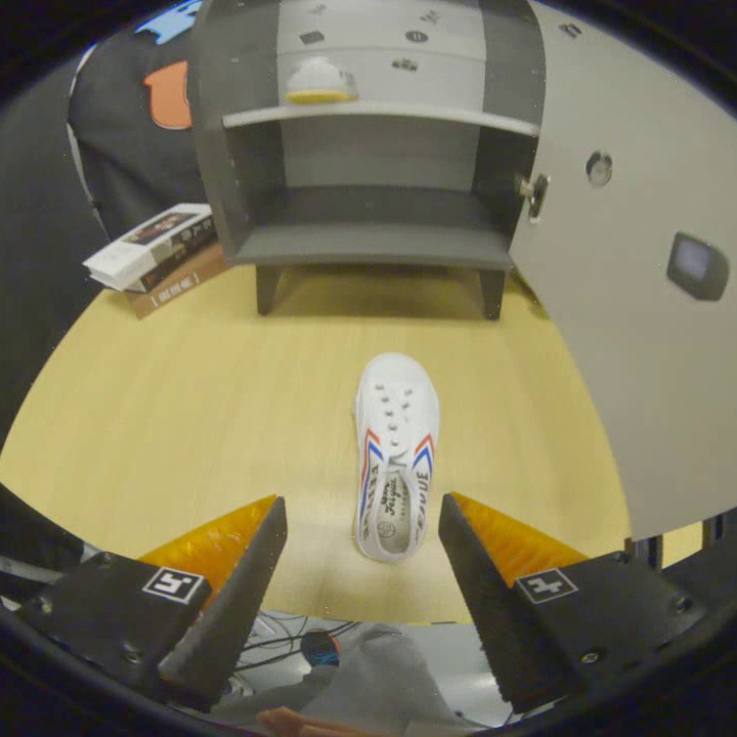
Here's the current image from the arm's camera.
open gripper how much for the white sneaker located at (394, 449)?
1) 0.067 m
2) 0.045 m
1
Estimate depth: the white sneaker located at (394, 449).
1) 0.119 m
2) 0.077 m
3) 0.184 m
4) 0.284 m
4
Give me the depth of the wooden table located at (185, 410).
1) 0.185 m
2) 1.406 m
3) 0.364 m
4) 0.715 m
3
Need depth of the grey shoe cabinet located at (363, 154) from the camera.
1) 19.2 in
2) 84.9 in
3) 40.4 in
1
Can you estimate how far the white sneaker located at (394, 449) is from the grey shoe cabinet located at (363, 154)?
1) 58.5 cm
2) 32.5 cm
1
